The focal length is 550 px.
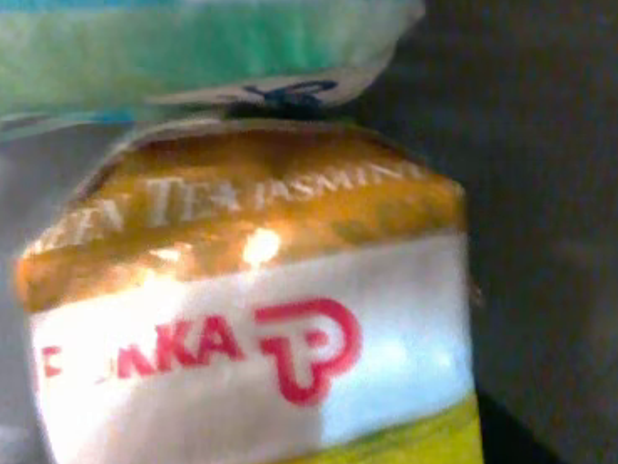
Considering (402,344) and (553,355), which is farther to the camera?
(553,355)

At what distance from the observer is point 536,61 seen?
9.2cm

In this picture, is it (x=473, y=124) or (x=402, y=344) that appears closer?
(x=402, y=344)

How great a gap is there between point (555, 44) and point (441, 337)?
0.06 m

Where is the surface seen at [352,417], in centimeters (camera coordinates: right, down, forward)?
(0.5, 2.2, 6.5)

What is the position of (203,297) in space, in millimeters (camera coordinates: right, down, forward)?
(-12, 7, 63)

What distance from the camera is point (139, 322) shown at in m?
0.06

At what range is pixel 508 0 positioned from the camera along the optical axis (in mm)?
90

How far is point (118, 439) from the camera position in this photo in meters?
0.06

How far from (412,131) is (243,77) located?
0.04m

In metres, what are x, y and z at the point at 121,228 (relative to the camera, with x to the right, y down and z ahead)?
(-0.022, 0.000, 0.065)

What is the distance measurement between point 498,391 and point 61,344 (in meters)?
0.08

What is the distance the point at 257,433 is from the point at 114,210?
0.102ft

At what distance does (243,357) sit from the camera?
64 mm

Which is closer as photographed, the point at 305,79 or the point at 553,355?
the point at 305,79

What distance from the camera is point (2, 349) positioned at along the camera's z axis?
0.10 m

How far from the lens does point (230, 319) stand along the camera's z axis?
0.206 feet

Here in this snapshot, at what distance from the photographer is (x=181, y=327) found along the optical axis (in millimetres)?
63

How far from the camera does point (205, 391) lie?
0.06 meters

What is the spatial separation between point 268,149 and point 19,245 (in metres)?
0.05
